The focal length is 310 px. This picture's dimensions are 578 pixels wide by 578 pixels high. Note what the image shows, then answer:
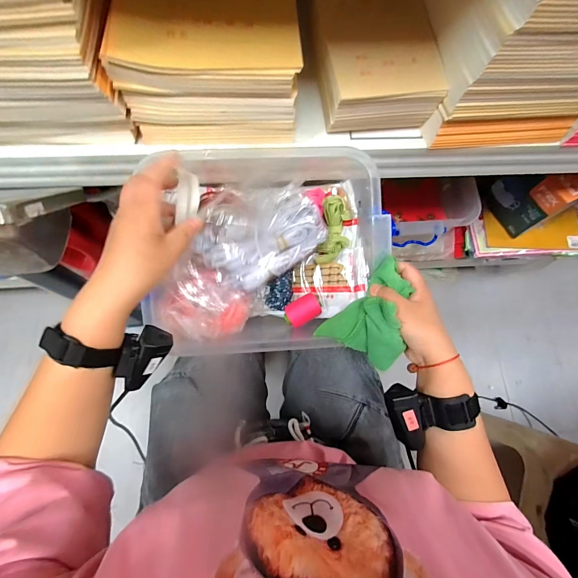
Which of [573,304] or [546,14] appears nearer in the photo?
[546,14]

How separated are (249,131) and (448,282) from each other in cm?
85.4

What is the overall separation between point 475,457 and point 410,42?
490 mm

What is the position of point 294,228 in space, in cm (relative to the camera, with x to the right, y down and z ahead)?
(0.7, -7.8, 40.1)

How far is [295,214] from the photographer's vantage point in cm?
39.8

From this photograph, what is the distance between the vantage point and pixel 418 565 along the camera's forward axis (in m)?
0.20

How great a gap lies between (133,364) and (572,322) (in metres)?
1.37

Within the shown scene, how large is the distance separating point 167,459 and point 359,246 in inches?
16.27

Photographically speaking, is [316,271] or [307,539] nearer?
[307,539]

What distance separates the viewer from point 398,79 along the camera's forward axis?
1.135ft

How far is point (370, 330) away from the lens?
375 millimetres

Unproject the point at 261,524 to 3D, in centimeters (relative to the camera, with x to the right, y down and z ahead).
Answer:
(-1.9, 16.0, 20.9)

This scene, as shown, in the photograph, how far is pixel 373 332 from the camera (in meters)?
0.37

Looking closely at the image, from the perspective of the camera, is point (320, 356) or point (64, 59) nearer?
point (64, 59)

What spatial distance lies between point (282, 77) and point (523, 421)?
1.09 m

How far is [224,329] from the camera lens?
0.41m

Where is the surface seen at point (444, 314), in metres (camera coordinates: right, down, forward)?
(0.507, 0.083, 1.007)

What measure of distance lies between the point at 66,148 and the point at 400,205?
62.3 centimetres

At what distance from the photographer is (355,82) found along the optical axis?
0.35m

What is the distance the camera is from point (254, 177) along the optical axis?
0.40 metres

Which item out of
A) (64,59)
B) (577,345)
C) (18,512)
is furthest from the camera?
(577,345)

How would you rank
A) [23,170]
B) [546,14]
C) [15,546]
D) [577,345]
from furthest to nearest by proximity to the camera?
[577,345] → [23,170] → [546,14] → [15,546]

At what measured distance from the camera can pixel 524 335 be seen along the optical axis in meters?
1.02
